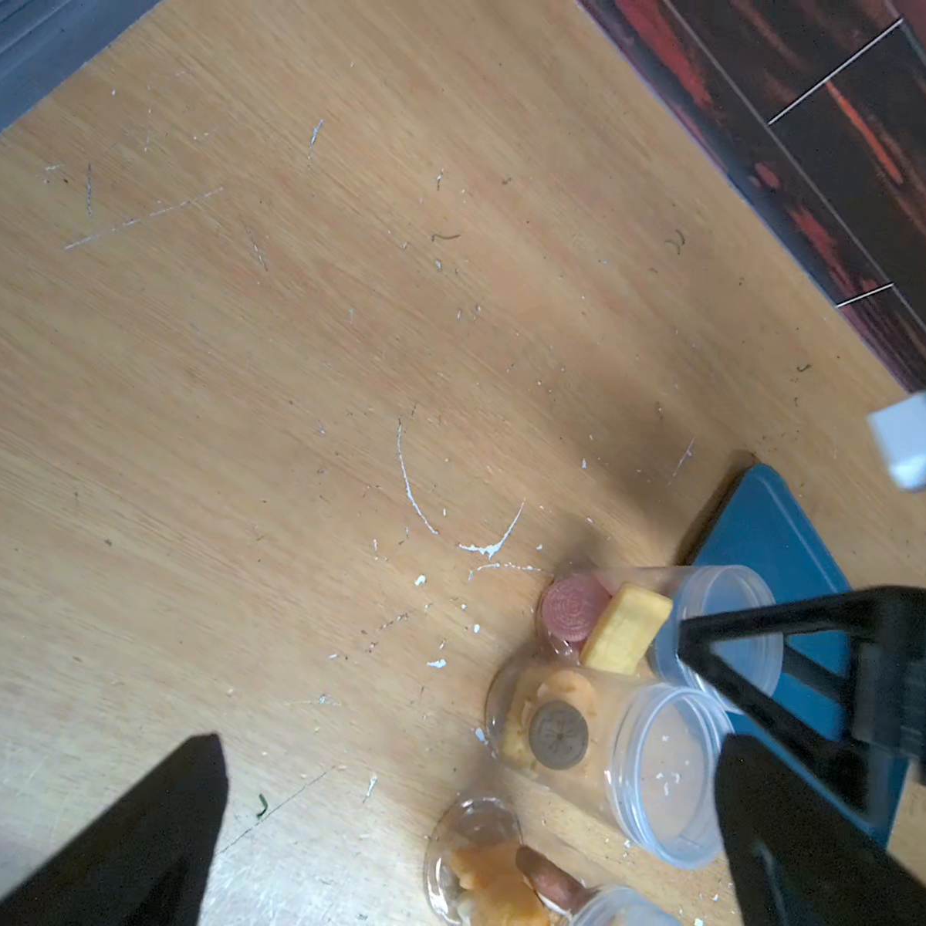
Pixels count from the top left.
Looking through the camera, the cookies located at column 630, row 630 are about 11 inches away.
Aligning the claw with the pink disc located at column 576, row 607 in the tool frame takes 3 inches right and 5 inches down.
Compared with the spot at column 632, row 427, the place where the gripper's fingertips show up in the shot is lower.
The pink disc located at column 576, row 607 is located 9 inches from the end effector's fingertips.
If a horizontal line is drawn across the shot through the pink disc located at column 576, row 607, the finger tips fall below it.
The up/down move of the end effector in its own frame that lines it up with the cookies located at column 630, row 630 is 5 inches down.
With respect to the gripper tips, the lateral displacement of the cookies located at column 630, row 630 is 4 inches right.
